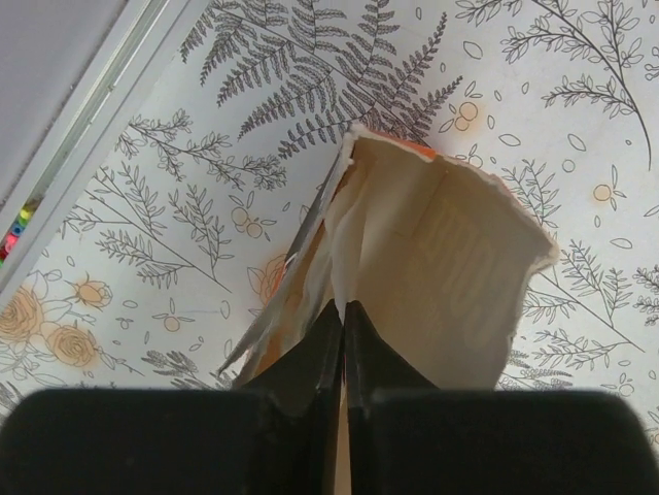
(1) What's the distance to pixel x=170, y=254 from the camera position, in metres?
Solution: Depth: 0.243 metres.
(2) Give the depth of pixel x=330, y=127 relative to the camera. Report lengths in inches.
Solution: 8.5 inches from the camera.
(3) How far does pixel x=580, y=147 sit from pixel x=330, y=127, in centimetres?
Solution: Roughly 12.1 centimetres.
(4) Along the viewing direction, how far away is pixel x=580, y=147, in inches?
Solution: 8.1 inches, roughly.
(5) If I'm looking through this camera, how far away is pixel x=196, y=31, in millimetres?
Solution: That's 210 millimetres.
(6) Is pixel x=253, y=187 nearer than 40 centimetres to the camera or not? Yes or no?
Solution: yes
